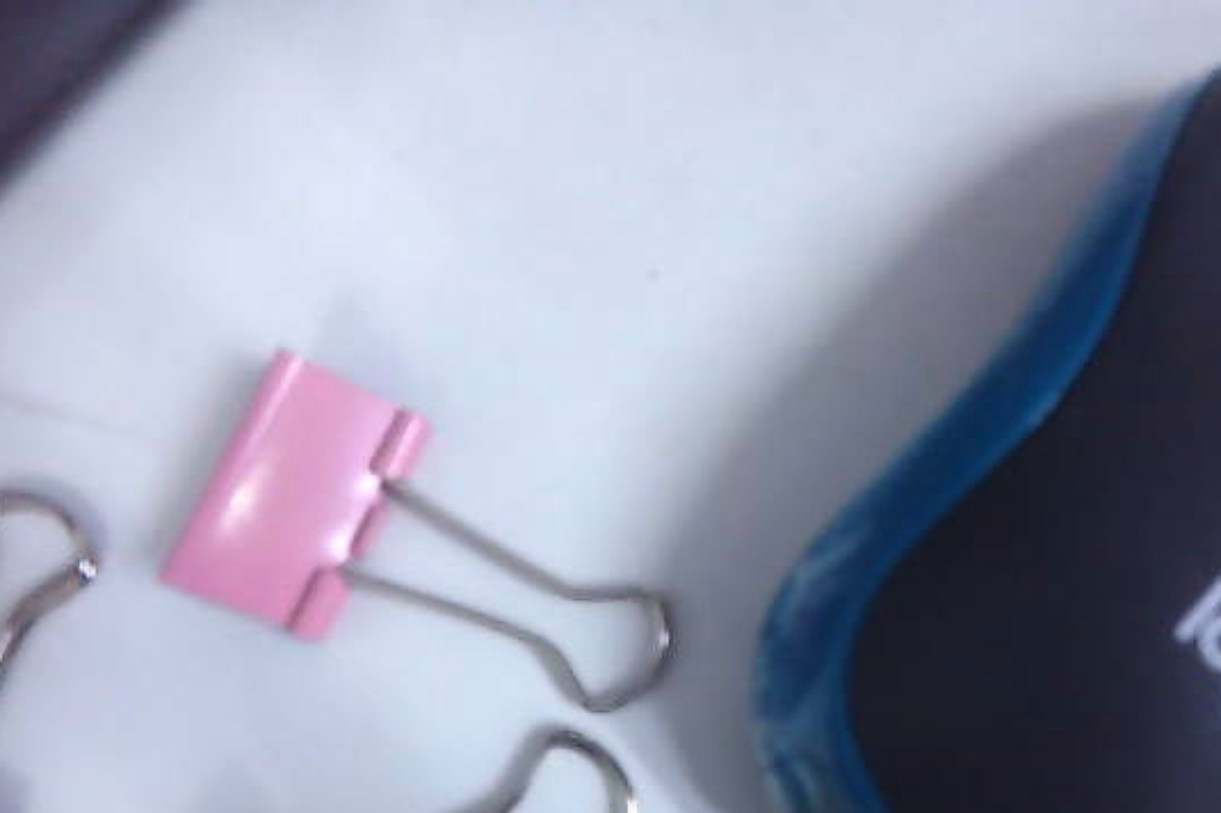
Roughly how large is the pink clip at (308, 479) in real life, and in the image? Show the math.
Physical size ≈ 2.5 cm
Endpoints: (241, 610), (356, 387)
Apparent size = sqrt((356 - 241)^2 + (610 - 387)^2) = 251 px
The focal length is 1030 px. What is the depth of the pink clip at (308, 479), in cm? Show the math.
Depth = focal length * physical size / apparent size = 1030 * 2.5 / 251 = 10.3 cm
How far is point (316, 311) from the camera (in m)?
0.111
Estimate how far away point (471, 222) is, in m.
0.112
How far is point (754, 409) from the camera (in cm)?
11.1
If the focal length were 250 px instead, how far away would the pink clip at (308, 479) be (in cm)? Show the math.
Depth = focal length * physical size / apparent size = 250 * 2.5 / 251 = 2.5 cm
